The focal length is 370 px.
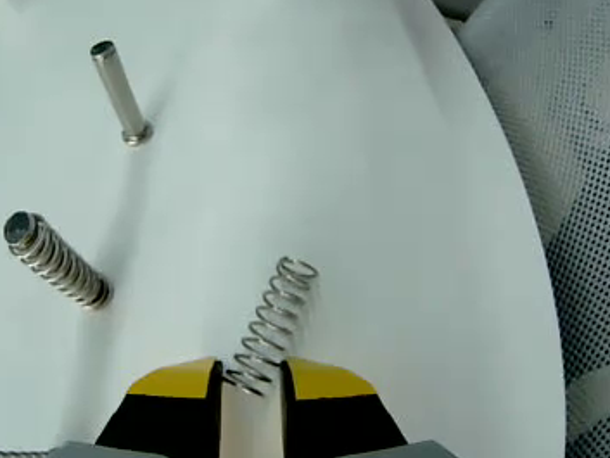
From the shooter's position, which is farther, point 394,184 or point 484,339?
point 394,184

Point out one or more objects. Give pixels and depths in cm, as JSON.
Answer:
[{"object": "bare pin", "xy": [121, 94], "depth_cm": 14.3}, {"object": "spring-covered pin", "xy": [57, 260], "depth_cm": 9.7}, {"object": "loose spring", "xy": [275, 315], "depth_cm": 13.6}]

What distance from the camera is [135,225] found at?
150 mm

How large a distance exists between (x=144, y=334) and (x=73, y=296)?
0.103 feet

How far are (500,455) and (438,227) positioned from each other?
0.11 m

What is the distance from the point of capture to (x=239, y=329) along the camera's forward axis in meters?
0.13

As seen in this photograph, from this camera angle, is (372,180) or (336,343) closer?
(336,343)

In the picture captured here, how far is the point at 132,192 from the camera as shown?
0.16 meters

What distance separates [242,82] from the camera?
198mm

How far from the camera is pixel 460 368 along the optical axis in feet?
0.43

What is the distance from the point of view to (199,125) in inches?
7.07

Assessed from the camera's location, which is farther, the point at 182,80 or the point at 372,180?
the point at 182,80

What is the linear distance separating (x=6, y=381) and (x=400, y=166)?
20.9 centimetres

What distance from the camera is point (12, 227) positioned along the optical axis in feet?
0.27

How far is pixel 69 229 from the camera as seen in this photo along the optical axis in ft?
0.48

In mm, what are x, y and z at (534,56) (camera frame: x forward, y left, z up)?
(184, -154, 105)

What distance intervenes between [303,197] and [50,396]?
5.49 inches

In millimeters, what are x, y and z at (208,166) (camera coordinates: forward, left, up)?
(167, 46, 30)
